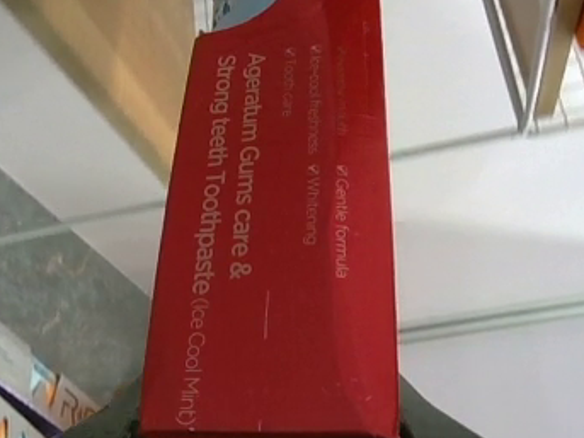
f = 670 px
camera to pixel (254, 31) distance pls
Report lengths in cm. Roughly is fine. Roughly 14 cm from the viewpoint.
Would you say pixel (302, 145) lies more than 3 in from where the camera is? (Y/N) Y.
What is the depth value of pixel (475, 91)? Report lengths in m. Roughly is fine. Approximately 0.58 m.
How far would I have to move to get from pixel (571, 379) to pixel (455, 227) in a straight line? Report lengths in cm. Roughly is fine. 39 cm
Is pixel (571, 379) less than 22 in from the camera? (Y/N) N.
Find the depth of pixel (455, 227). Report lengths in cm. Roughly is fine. It's about 82 cm away.
